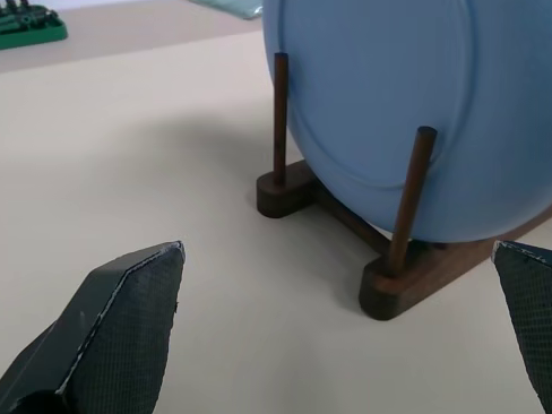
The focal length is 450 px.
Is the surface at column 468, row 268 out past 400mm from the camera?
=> No.
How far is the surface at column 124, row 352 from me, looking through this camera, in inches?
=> 2.8in.
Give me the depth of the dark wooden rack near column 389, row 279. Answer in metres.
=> 0.209m.
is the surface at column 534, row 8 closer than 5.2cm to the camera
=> No.
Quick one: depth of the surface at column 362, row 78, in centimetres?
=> 19.1cm.
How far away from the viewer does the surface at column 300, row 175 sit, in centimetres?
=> 27.8cm.
